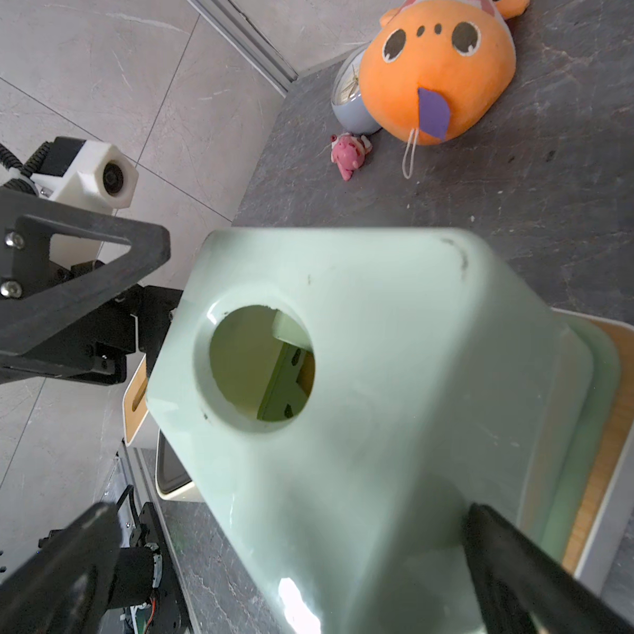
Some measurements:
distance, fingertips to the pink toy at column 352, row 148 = 0.403 m
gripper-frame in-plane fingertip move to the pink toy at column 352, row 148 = right by 0.061 m / up by 0.067 m
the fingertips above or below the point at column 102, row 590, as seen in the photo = above
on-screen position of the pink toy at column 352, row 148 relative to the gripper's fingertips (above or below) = above
